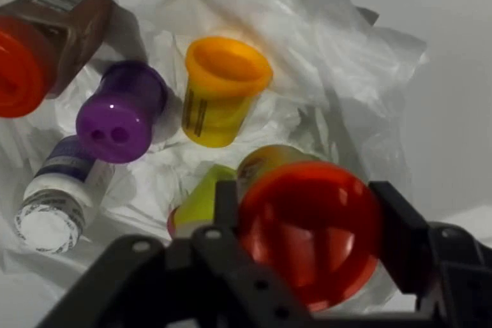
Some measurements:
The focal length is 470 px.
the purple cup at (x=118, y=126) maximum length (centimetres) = 7.0
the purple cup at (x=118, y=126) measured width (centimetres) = 4.0
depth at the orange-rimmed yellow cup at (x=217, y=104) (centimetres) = 26.8
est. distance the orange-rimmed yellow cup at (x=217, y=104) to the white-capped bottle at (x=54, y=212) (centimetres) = 11.5
